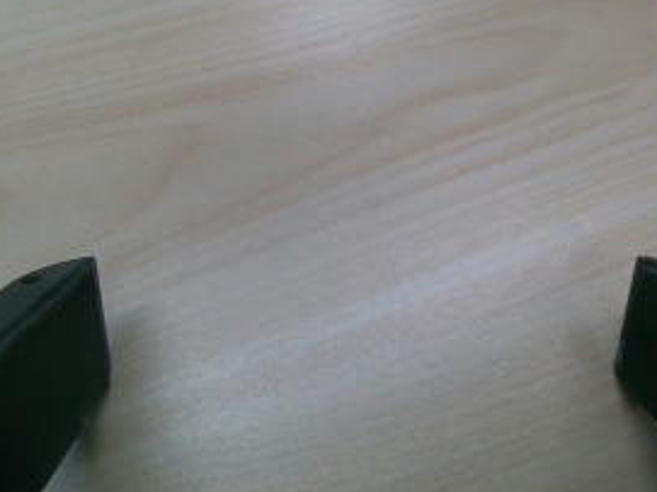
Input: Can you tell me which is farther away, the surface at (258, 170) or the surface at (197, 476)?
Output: The surface at (258, 170)
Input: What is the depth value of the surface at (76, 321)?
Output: 7.4 centimeters
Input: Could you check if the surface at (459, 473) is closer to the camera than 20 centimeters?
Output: Yep
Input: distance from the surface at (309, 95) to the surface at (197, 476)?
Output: 9.0 centimeters
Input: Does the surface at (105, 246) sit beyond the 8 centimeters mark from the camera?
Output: Yep
